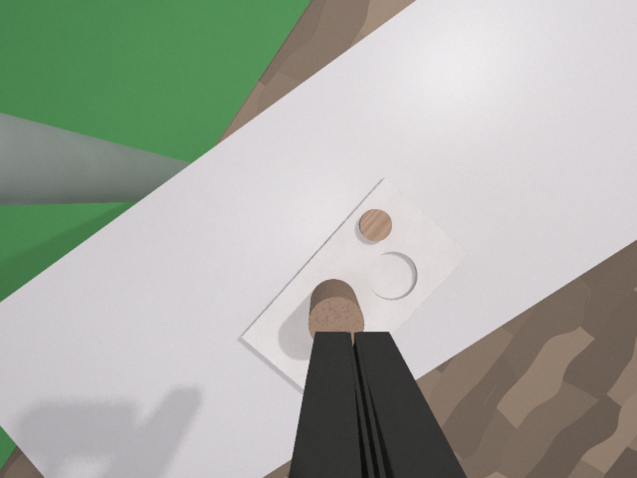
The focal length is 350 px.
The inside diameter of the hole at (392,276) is 0.043 metres.
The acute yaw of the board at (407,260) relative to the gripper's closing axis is 49°.
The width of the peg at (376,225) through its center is 0.027 metres.
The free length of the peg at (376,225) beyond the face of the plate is 0.008 metres.
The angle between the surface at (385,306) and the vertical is 90°.
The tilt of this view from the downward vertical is 7°.
